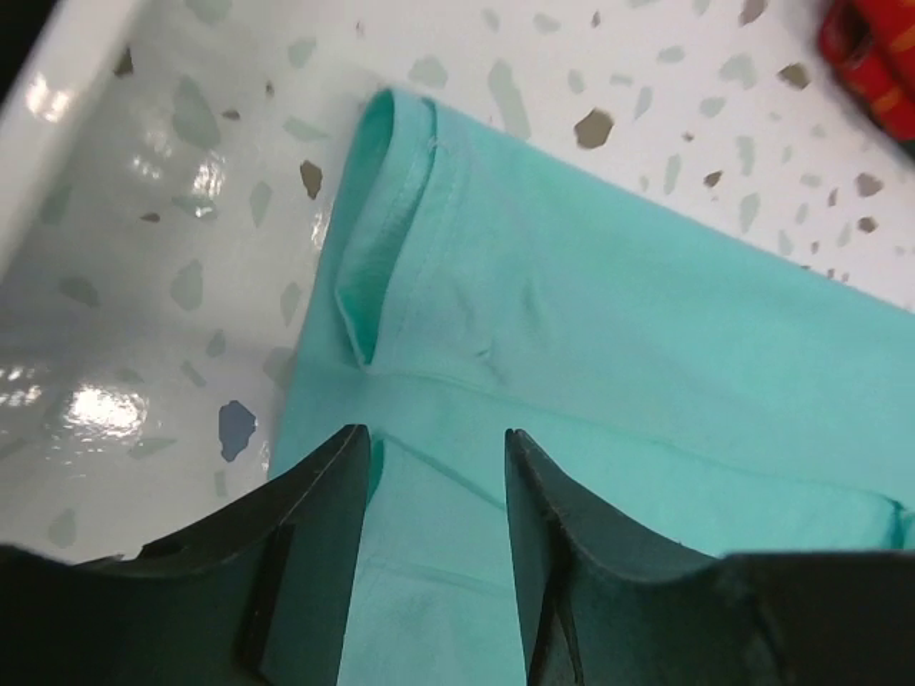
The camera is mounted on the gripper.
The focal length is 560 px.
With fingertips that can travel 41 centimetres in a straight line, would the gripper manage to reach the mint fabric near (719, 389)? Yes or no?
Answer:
Yes.
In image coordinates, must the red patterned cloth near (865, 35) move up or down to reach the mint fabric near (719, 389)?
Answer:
Down.
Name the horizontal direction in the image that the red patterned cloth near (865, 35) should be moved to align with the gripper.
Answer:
Left.
